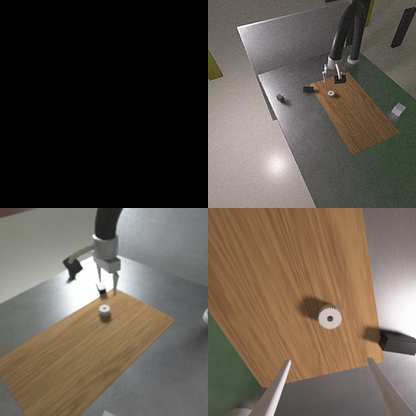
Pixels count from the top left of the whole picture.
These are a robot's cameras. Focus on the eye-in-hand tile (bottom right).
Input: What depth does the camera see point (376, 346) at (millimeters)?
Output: 236 millimeters
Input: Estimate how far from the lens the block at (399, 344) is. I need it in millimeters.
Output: 203 millimeters
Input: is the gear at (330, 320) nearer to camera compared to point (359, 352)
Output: Yes
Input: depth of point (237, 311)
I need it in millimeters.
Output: 235 millimeters
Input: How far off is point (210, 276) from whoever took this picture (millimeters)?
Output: 216 millimeters
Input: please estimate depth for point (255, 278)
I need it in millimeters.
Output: 209 millimeters
